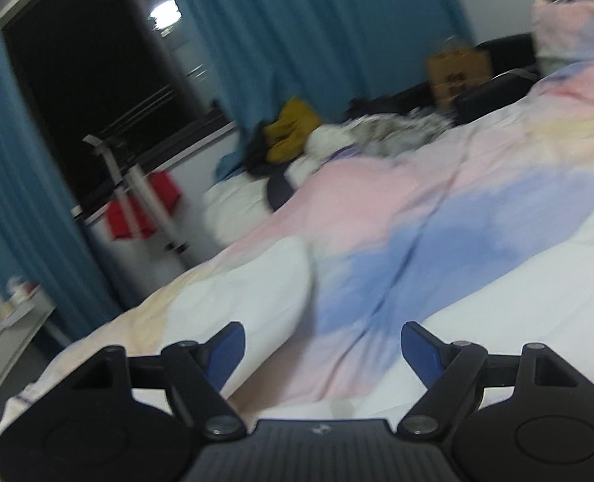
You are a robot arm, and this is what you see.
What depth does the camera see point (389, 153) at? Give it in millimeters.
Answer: Roughly 1056 mm from the viewpoint.
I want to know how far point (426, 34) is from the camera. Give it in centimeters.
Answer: Its depth is about 144.4 cm.
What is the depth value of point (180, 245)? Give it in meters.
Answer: Maybe 1.446 m.
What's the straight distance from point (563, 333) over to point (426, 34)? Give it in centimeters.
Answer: About 177.7 cm.
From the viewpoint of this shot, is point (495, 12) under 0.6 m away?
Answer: no
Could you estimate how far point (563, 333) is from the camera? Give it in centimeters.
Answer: 18.5 cm, roughly.
